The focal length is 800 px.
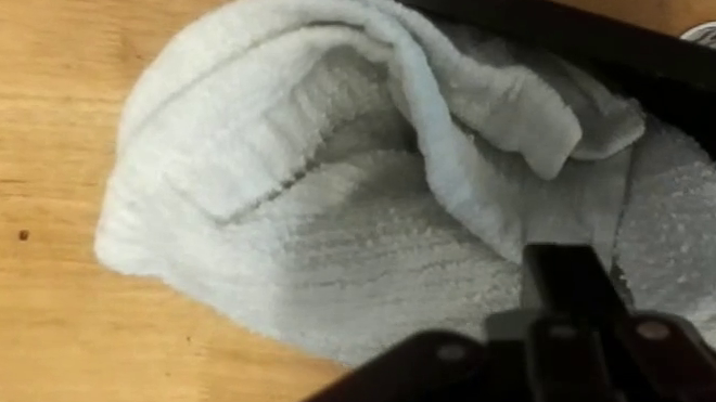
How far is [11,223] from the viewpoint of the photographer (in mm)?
353

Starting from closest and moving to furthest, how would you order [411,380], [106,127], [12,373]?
[411,380]
[106,127]
[12,373]

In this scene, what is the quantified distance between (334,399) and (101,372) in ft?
0.94

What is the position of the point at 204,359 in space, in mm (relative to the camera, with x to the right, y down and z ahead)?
(-69, 71, 367)

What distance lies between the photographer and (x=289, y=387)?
36.9 centimetres

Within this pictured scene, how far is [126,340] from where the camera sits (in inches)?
14.39

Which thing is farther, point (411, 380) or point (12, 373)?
point (12, 373)

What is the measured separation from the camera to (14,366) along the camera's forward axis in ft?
1.21

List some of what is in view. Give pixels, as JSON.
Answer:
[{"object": "towel", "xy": [349, 249]}]

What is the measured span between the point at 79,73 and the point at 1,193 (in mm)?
63

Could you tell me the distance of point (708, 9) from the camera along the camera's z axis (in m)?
0.32

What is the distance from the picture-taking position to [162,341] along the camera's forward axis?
14.37 inches

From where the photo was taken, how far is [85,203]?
1.146 feet

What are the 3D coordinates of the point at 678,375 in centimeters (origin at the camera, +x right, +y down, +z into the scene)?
(4.6, 2.5, 11.1)

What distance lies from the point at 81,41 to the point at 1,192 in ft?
0.24

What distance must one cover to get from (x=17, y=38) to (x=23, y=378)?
0.498 feet

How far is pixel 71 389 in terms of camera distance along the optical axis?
37.2 cm

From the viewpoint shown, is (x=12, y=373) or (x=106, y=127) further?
(x=12, y=373)
